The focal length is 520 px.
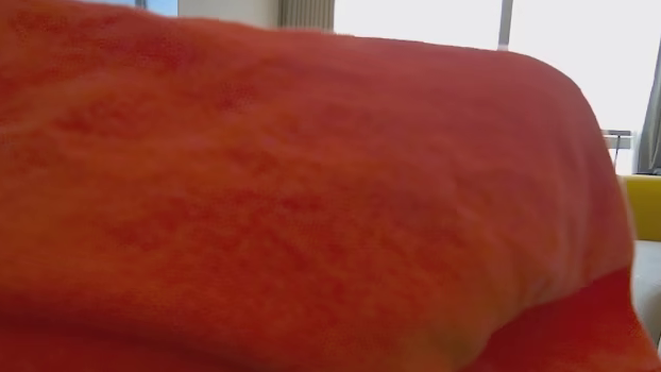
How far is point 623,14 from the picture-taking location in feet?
10.468

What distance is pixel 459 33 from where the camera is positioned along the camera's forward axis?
345.3 centimetres

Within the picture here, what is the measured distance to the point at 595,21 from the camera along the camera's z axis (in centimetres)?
323.5

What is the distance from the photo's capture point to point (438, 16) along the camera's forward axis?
135.94 inches

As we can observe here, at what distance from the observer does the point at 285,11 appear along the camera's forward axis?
3.496 metres

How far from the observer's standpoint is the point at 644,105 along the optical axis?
125.40 inches

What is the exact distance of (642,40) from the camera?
10.398 feet

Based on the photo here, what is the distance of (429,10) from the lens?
136.37 inches
